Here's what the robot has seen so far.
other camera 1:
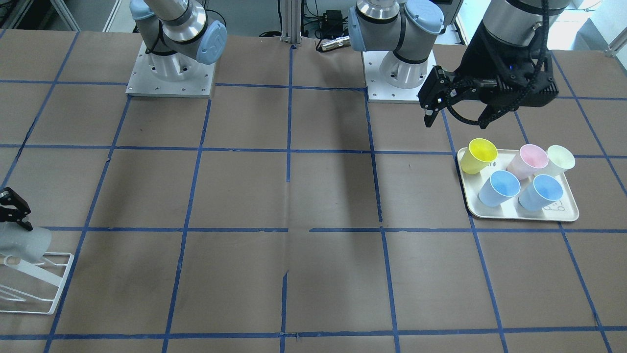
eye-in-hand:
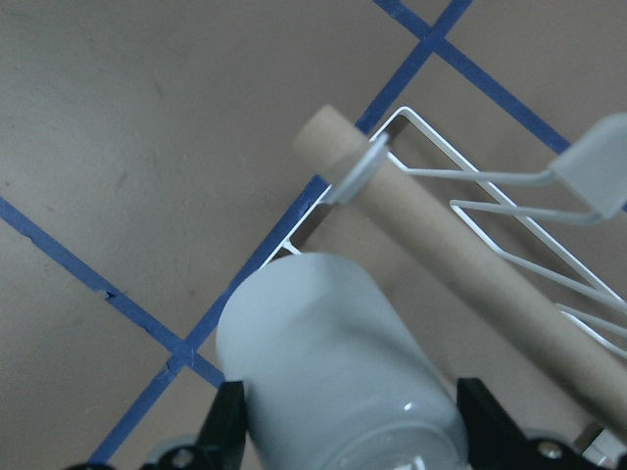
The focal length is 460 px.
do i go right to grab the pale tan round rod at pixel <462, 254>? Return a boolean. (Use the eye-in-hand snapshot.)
true

